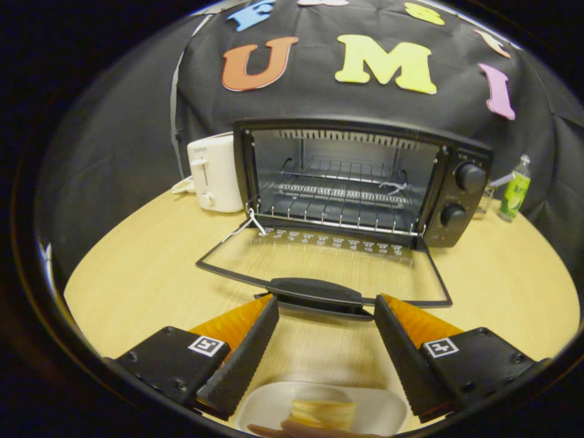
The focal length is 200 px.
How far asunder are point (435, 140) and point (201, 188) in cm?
37.2

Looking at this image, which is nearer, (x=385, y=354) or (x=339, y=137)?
(x=385, y=354)

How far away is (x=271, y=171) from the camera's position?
30.4cm

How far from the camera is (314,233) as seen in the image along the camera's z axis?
30.1 cm

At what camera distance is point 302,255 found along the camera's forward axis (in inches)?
10.33

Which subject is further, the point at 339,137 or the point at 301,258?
the point at 301,258

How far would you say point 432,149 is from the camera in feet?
0.550

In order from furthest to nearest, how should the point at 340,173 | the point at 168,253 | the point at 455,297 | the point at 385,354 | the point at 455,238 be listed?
the point at 340,173 > the point at 168,253 > the point at 455,238 > the point at 455,297 > the point at 385,354

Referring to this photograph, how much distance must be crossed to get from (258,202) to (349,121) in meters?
0.172

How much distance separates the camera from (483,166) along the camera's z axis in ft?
0.461

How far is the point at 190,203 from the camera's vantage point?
44.1cm

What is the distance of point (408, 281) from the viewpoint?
0.196 m

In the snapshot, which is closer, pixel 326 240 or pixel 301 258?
pixel 301 258

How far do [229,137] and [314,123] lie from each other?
0.169 meters

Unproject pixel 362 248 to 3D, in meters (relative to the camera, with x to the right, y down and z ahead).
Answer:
(0.096, 0.047, 0.261)

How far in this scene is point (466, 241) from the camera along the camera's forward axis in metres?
0.239

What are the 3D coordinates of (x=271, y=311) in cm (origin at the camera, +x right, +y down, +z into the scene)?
(-1.7, 7.2, 12.4)

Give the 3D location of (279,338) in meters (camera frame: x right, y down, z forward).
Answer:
(-0.018, 0.128, 0.157)

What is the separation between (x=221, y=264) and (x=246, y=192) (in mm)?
117

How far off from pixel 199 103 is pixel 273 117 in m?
0.698

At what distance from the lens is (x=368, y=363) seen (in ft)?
0.390

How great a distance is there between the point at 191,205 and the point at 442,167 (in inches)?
18.97

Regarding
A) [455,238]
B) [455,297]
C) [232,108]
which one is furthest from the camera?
[232,108]
